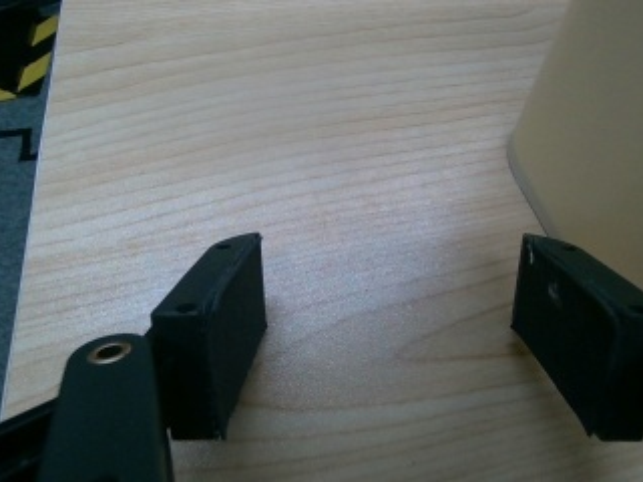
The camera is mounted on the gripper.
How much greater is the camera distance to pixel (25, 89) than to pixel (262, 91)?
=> 87.2 cm
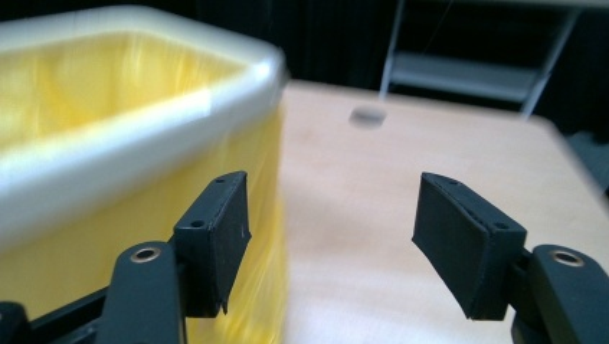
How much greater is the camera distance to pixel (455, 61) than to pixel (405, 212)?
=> 142.1 cm
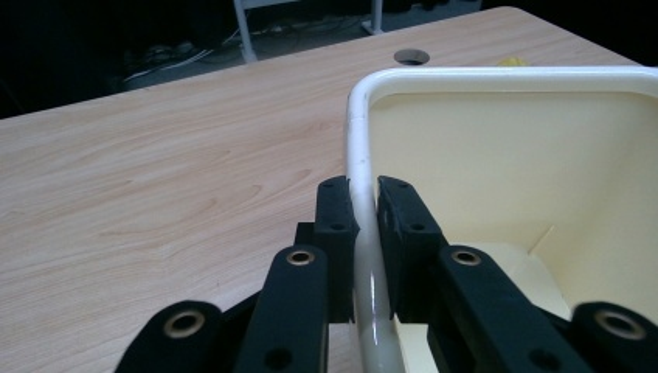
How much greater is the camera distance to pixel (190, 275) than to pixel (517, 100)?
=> 8.2 cm
